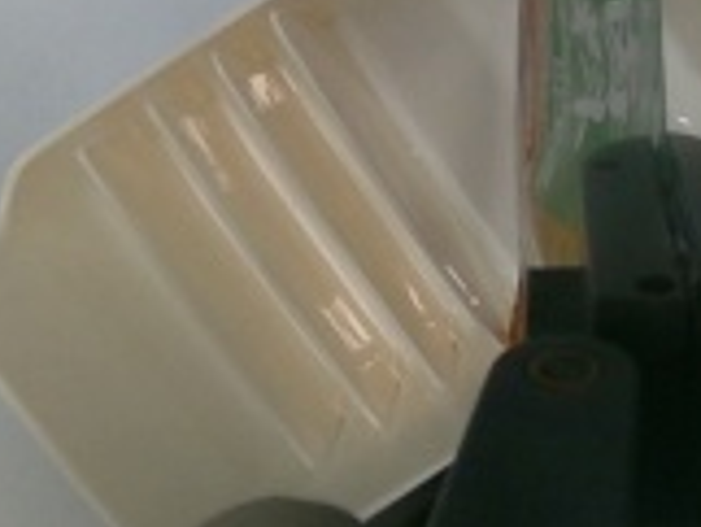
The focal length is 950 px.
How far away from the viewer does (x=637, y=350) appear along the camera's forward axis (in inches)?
3.20

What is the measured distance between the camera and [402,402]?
13.93 inches

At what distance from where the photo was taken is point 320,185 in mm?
348

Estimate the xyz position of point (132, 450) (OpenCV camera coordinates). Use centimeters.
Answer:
(-6.3, 5.6, 31.8)

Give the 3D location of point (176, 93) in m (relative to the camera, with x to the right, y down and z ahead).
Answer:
(-0.056, -0.057, 0.333)

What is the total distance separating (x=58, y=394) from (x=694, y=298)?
25.5 cm

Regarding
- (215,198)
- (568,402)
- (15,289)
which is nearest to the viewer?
(568,402)

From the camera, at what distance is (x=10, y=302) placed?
312 millimetres

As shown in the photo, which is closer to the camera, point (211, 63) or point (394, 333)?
point (211, 63)

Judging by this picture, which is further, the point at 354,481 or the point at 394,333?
the point at 394,333

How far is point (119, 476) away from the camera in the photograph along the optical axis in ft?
1.012

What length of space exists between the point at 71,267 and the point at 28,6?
95 millimetres

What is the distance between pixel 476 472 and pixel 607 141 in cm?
8.5

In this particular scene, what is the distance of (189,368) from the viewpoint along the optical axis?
35.3cm

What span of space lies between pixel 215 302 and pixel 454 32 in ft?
0.418

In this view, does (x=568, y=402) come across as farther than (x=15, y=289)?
No

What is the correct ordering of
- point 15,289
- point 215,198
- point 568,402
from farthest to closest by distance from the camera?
point 215,198 → point 15,289 → point 568,402

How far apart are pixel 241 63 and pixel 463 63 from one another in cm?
7.6

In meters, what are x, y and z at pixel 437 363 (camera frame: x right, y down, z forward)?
(0.033, 0.037, 0.356)

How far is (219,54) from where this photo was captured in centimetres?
32.6

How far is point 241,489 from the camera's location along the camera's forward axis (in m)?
0.341

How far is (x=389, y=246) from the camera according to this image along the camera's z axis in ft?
1.147
